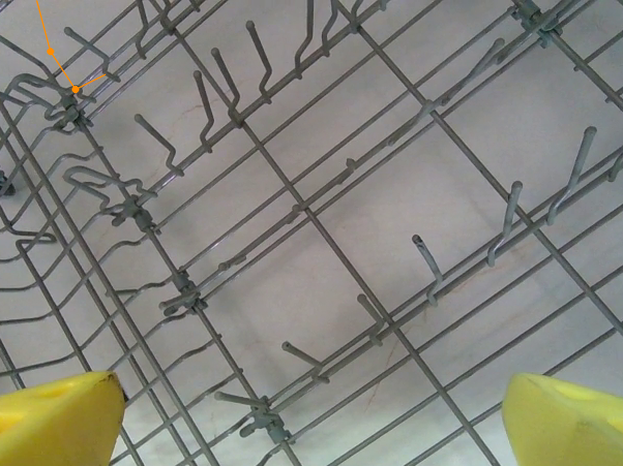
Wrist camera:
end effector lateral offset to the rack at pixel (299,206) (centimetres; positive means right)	-0.9
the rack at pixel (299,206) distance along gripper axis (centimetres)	20.4
